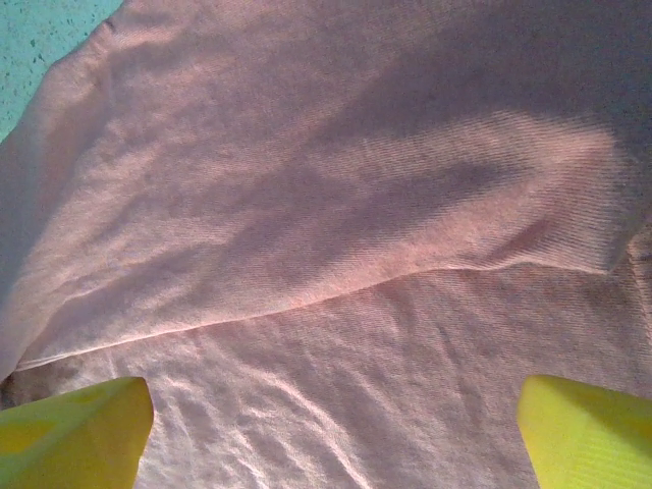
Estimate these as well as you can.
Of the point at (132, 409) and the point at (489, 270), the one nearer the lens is the point at (132, 409).
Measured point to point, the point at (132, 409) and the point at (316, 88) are 4.3 inches apart.
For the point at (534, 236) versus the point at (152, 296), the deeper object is the point at (152, 296).
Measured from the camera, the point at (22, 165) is 9.7 inches away.
